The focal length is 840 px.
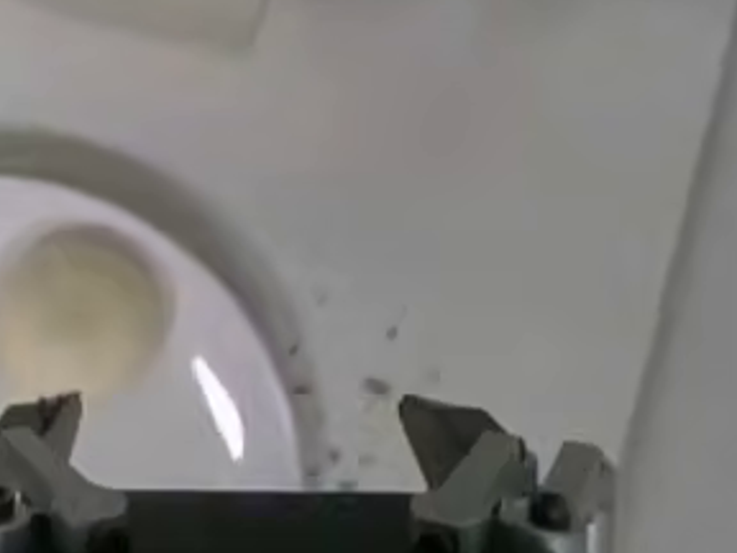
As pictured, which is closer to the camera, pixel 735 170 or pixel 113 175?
pixel 113 175

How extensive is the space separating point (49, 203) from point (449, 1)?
0.233m

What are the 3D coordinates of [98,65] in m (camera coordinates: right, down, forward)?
(-0.133, -0.104, 0.392)

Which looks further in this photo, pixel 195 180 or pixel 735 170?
pixel 735 170

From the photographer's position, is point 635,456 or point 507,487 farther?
point 635,456

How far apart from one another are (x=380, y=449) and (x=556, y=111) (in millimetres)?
204

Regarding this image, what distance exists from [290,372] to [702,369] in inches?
9.07

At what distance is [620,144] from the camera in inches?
19.21

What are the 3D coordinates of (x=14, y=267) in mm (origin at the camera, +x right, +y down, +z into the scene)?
(-167, -3, 374)

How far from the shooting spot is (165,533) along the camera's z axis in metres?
0.152

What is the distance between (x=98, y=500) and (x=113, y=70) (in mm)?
292

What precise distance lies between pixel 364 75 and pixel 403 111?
1.09 inches

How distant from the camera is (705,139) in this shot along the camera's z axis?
1.654 feet

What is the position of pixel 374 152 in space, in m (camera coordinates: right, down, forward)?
(0.002, -0.065, 0.443)

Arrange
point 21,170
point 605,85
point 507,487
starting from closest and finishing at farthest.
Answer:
point 507,487
point 21,170
point 605,85

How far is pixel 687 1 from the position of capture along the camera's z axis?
0.493m

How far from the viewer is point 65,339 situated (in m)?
0.391

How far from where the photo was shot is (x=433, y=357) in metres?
0.464

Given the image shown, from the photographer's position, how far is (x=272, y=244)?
42.9 centimetres

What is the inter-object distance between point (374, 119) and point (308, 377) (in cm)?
13.9

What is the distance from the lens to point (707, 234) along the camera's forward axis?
507 mm

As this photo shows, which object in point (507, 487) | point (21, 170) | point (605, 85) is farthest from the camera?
point (605, 85)

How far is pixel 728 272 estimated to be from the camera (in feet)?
1.664
